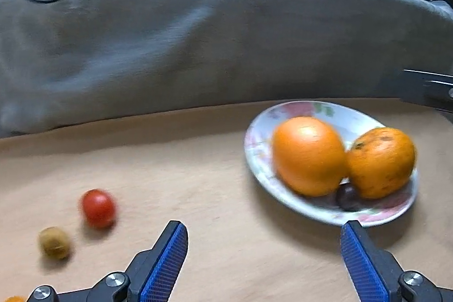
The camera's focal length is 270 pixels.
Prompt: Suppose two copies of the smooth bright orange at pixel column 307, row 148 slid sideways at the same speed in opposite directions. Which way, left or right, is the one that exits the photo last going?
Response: left

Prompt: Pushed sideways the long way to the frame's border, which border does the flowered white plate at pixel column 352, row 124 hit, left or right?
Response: left

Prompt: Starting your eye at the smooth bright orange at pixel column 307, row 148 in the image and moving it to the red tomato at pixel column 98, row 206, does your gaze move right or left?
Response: left

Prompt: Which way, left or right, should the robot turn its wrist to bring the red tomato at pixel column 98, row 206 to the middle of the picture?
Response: left

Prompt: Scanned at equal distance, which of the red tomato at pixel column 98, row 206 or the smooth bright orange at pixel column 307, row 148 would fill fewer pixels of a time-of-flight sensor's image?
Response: the red tomato

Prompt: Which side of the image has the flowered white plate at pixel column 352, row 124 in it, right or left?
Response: right

